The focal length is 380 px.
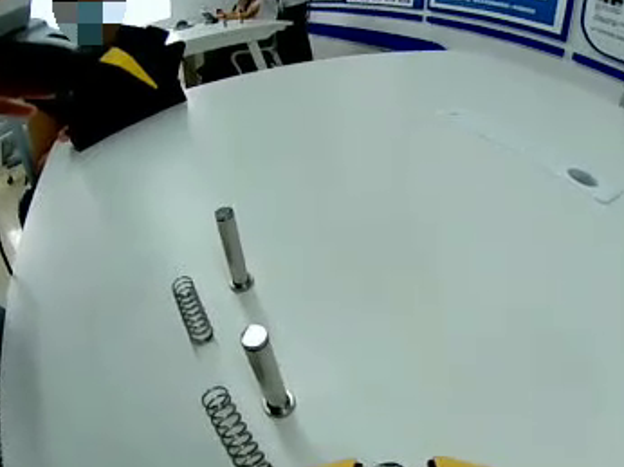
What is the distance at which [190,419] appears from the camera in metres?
0.180

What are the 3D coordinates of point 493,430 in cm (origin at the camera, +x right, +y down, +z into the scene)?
(8.7, 9.8, 15.5)

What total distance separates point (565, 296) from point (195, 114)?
22.89 inches

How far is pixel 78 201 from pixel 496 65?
39.97 inches

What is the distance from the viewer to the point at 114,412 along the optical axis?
0.184 m

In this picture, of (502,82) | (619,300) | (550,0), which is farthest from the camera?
(550,0)

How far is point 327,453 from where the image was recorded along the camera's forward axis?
6.23 inches

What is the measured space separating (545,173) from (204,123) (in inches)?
18.53

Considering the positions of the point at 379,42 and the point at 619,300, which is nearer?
the point at 619,300

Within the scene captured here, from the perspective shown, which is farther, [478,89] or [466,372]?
[478,89]

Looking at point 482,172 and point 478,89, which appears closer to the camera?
point 482,172

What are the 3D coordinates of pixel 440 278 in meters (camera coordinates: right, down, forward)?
(0.087, 0.030, 0.247)

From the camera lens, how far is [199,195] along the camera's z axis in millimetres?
368

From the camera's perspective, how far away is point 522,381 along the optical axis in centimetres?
17.4

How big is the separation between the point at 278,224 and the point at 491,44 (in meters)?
2.561

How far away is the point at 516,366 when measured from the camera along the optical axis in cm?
18.3

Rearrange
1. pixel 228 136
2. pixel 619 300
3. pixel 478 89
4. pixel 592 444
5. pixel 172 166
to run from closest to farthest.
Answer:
pixel 592 444 < pixel 619 300 < pixel 172 166 < pixel 228 136 < pixel 478 89

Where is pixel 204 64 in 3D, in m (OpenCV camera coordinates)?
(-0.818, -1.217, 2.489)

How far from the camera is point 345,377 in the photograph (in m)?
0.193

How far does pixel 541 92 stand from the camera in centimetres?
67.9

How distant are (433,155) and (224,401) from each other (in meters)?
0.333

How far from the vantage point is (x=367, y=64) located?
32.28 inches

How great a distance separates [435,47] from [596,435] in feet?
10.063
